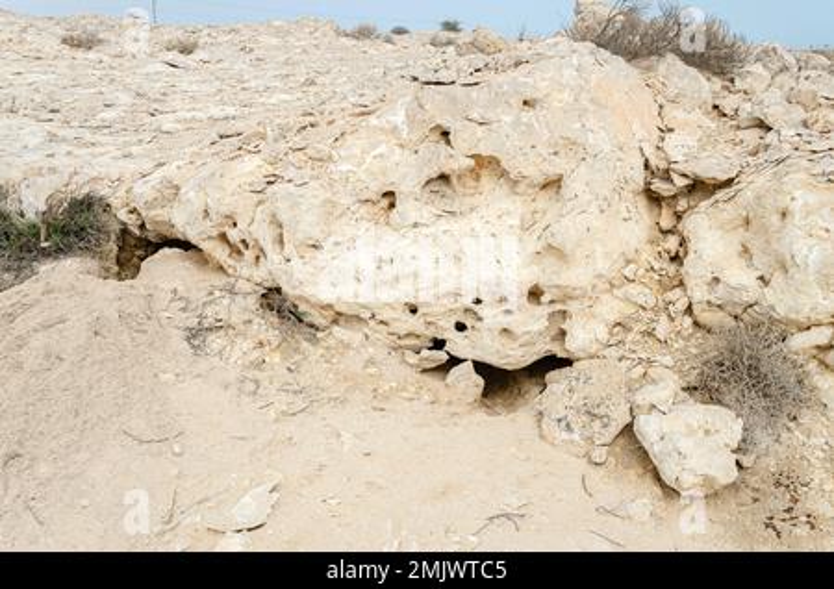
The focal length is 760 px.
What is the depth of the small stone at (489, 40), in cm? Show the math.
Edges: (472, 32), (507, 49)
Physical size ≈ 34.5 cm
Apparent size = √((507 - 472)² + (49 - 32)²) = 39 px
Depth = focal length · physical size / apparent size = 760 · 34.5 / 39 = 672.3 cm
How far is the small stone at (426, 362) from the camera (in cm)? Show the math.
Edges: (404, 360), (449, 357)
Physical size ≈ 25.1 cm
Apparent size = √((449 - 404)² + (360 - 357)²) = 45 px
Depth = focal length · physical size / apparent size = 760 · 25.1 / 45 = 423.9 cm
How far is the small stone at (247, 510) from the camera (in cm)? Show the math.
Edges: (213, 531), (278, 481)
Physical size ≈ 33.6 cm
Apparent size = √((278 - 213)² + (531 - 481)²) = 82 px
Depth = focal length · physical size / apparent size = 760 · 33.6 / 82 = 311.4 cm
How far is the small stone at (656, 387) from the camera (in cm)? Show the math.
Edges: (633, 392), (681, 391)
Physical size ≈ 22.5 cm
Apparent size = √((681 - 633)² + (392 - 391)²) = 48 px
Depth = focal length · physical size / apparent size = 760 · 22.5 / 48 = 356.2 cm
